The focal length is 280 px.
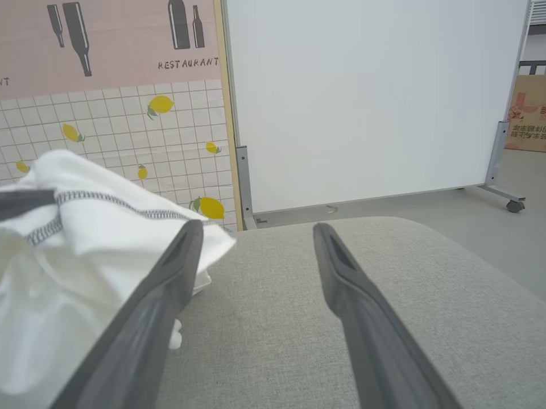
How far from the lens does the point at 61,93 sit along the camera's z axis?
74.0 cm

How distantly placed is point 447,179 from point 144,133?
129.2 cm

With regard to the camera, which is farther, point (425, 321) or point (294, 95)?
point (294, 95)

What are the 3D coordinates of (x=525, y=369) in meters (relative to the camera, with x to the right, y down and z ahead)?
(0.216, 0.141, 0.245)

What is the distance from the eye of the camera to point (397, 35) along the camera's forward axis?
1050mm

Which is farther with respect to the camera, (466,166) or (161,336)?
(466,166)

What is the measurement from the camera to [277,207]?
4.018ft

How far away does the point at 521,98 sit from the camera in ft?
6.91

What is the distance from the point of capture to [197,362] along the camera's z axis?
0.805 ft

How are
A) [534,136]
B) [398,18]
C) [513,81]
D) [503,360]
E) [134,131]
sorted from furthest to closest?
[534,136] → [513,81] → [398,18] → [134,131] → [503,360]

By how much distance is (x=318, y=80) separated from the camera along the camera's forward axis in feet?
3.47

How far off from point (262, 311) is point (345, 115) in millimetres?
993

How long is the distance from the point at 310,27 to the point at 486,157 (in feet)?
3.23

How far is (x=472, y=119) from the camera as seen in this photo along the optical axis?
4.072 feet

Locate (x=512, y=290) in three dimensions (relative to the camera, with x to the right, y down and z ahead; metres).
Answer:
(0.277, 0.100, 0.339)

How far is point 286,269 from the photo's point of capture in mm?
373

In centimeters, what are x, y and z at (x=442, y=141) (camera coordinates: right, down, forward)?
(72.5, -26.9, 125.5)

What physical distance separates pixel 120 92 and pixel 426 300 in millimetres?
874

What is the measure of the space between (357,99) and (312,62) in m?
0.23

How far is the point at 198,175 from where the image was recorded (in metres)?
0.91

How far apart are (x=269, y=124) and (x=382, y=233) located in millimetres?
732

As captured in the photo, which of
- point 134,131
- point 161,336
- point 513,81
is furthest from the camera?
point 513,81

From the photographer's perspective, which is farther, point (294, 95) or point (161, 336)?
point (294, 95)
